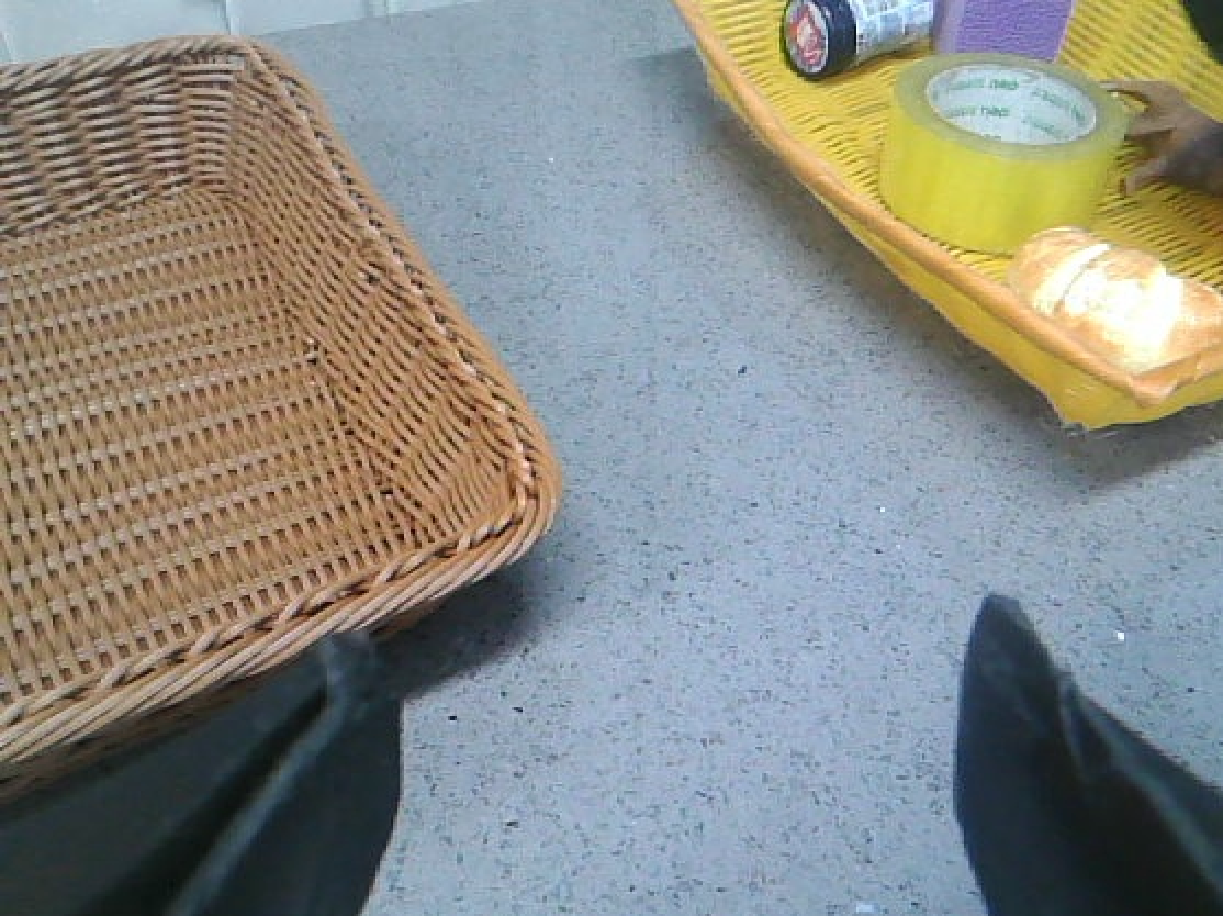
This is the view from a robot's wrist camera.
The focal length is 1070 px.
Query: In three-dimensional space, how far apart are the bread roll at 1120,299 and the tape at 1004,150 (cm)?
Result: Estimated: 11 centimeters.
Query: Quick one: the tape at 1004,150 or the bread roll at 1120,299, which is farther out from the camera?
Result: I'd go with the tape.
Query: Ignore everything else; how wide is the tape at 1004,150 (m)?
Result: Roughly 0.11 meters.
